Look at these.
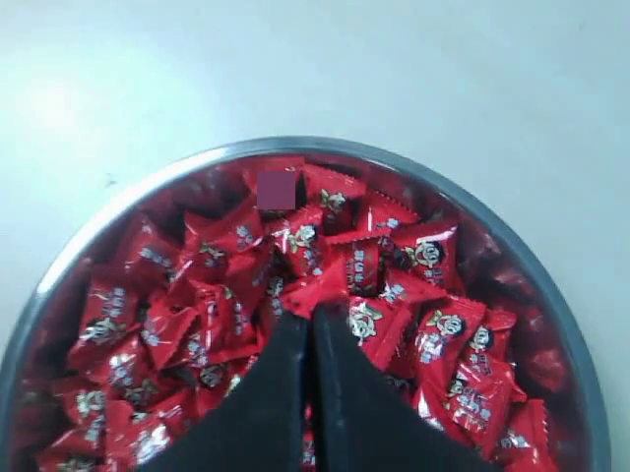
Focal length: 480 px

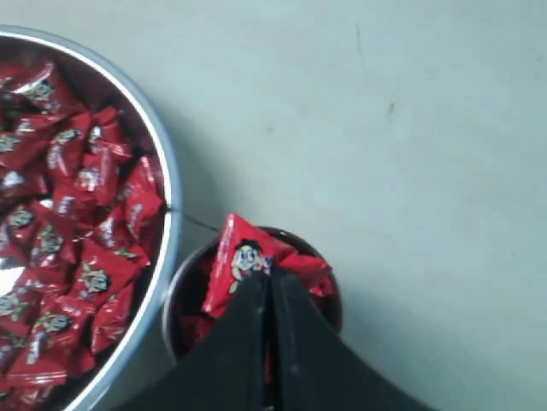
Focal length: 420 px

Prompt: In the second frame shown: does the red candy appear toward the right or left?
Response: left

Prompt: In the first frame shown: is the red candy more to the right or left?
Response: right

